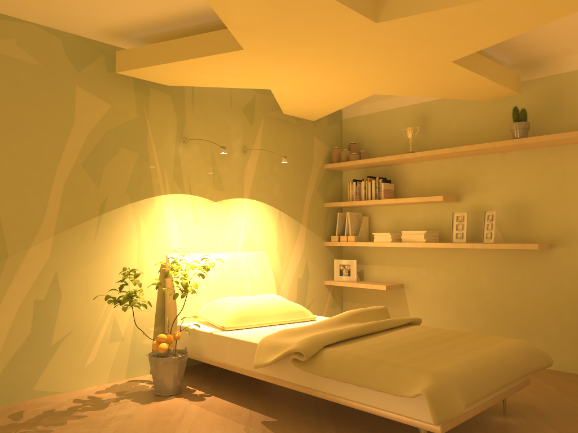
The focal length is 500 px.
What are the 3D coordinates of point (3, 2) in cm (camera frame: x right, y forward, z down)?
(-168, 294, -126)

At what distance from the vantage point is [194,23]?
3.22 meters

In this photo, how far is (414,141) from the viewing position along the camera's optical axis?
4.79m

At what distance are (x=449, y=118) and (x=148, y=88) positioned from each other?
8.63ft

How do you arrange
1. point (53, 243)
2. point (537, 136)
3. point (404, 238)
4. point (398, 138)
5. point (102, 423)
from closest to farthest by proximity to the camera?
point (102, 423)
point (53, 243)
point (537, 136)
point (404, 238)
point (398, 138)

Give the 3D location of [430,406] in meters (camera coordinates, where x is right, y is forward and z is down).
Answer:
(0.59, 2.09, 0.79)

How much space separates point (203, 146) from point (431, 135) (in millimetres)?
2109

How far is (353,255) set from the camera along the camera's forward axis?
207 inches

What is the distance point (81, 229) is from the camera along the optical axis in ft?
11.2

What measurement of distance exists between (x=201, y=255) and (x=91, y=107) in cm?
137

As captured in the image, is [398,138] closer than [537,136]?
No

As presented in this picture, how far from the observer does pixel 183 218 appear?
3.97 meters

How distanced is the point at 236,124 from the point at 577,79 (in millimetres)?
2722

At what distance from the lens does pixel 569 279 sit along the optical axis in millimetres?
3808

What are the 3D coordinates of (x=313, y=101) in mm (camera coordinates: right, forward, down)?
(205, 4176, -958)

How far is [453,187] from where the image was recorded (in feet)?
14.7

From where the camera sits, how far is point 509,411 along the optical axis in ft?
9.64

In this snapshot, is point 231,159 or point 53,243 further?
point 231,159

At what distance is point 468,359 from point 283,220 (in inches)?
102

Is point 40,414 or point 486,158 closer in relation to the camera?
point 40,414

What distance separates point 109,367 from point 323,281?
232cm

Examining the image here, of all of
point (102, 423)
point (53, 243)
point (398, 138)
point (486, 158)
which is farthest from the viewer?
point (398, 138)

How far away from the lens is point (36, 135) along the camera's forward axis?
3.21 metres
